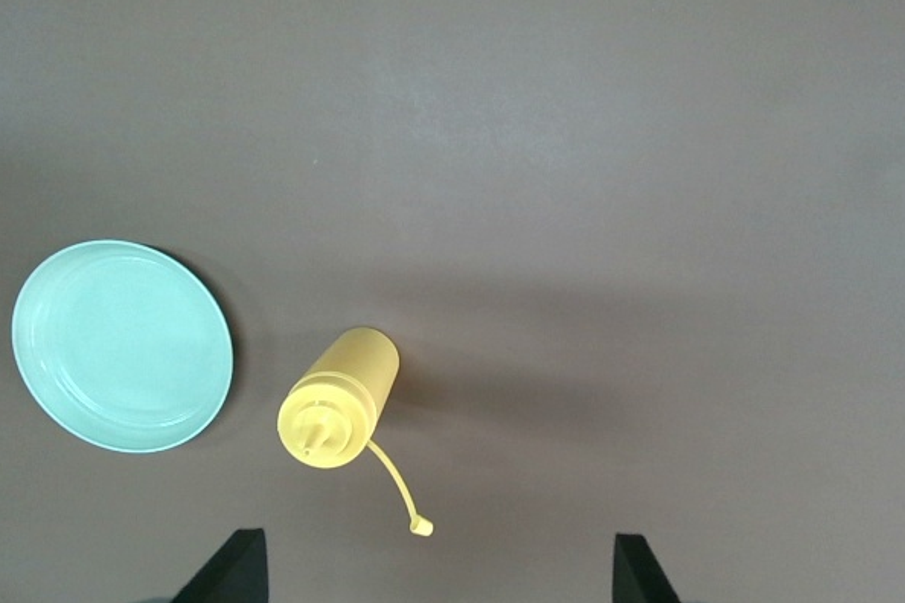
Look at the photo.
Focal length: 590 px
Measured left/right from the fingertips, the yellow bottle at (337,402) sits 3 inches to the left.
In the pointing direction, the distance still to close between the jaws and the yellow bottle at (337,402) is 9 inches.
